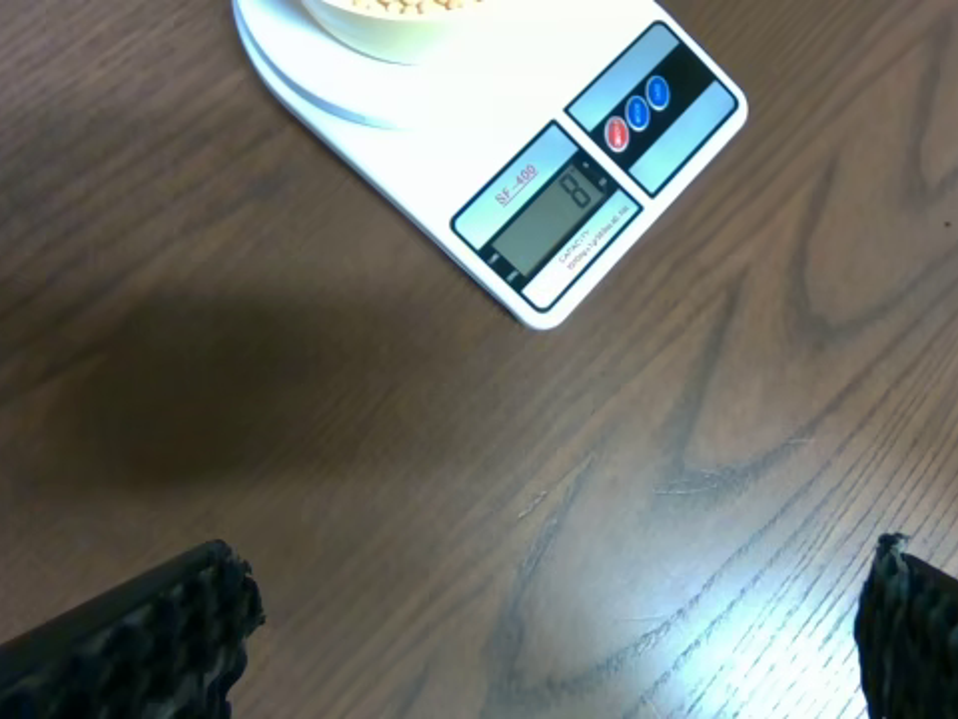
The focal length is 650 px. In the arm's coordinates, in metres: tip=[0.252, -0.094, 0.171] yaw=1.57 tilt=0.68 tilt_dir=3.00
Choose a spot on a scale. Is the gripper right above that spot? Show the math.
Scale: pixel (515, 162)
Spot straight below the gripper: (510, 532)
Offset right in the image ~ -0.002 m
Offset up in the image ~ 0.153 m
Image right, in the arm's axes = (cos(yaw), sin(yaw)) = (cos(1.57), sin(1.57)) = (0.001, 1.000)
Image up, in the arm's axes = (-sin(yaw), cos(yaw)) = (-1.000, 0.001)
Move = offset right * image right + offset up * image up = -0.002 * (0.001, 1.000) + 0.153 * (-1.000, 0.001) = (-0.153, -0.002) m
New position = tip + move = (0.252, -0.094) + (-0.153, -0.002) = (0.099, -0.096) m
Length of the move = sqrt((-0.153)**2 + (-0.002)**2) = 0.153 m
Lined up (within 0.02 m)? 0.153 >= 0.02, so no
